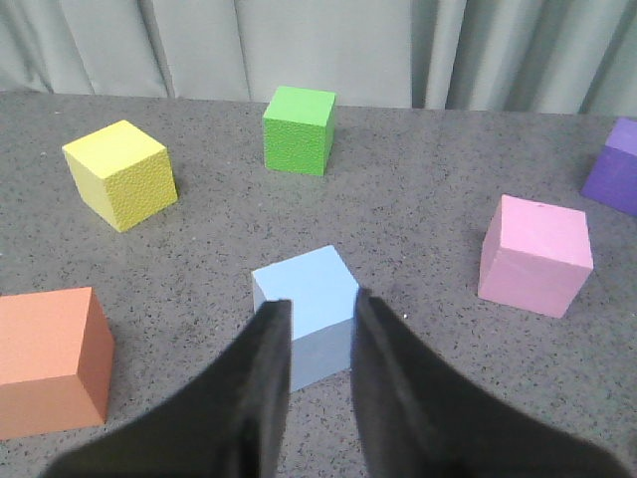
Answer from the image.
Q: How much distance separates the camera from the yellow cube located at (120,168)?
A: 39.2 cm.
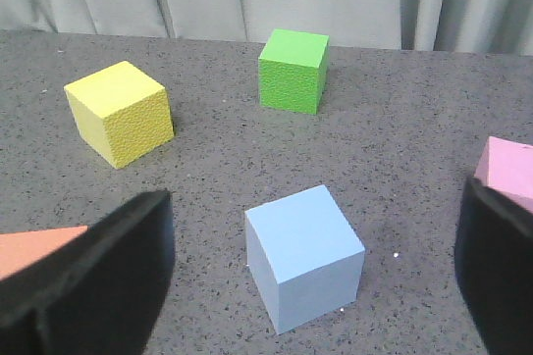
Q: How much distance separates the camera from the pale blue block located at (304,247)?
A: 30.1 cm.
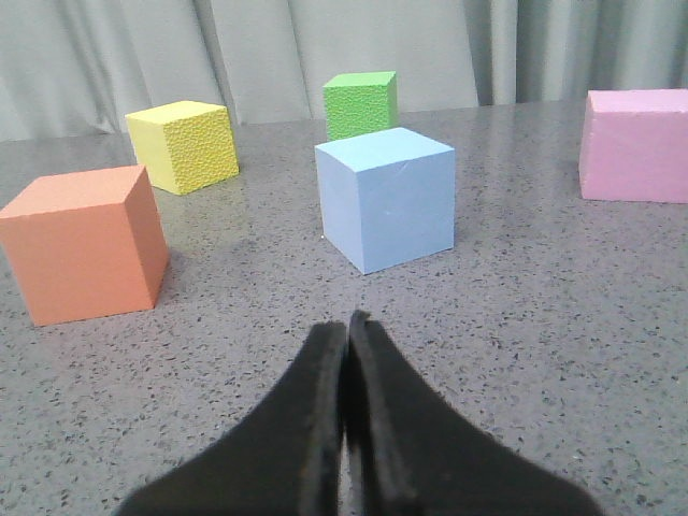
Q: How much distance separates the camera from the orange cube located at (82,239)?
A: 25.8 cm.
